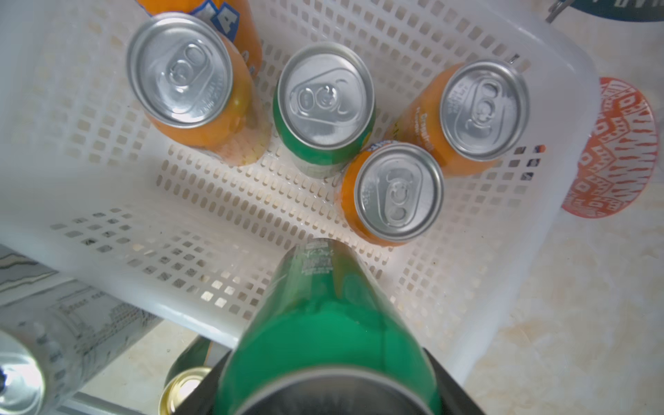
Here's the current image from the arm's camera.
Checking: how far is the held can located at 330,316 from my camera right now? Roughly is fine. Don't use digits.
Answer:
Six centimetres
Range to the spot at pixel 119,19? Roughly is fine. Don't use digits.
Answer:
Sixteen centimetres
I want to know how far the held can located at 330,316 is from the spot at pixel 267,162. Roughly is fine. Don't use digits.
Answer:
Twenty-one centimetres
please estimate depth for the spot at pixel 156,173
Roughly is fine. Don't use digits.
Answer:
Twenty-three centimetres
